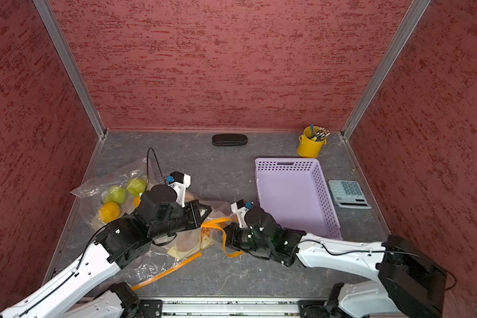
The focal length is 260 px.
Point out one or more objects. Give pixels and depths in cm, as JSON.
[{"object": "grey desk calculator", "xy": [346, 194], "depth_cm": 100.1}, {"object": "black glasses case", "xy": [222, 138], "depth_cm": 118.1}, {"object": "yellow pen cup", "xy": [310, 144], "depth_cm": 107.5}, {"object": "pens in cup", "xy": [317, 133], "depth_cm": 99.7}]
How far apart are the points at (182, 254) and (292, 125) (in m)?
0.789
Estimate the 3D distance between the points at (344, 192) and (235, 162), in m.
0.449
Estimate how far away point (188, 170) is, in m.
1.091
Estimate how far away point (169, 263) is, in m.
0.834
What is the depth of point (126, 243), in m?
0.486
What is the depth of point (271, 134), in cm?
123.0
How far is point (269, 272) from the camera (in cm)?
83.5
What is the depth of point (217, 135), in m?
1.227
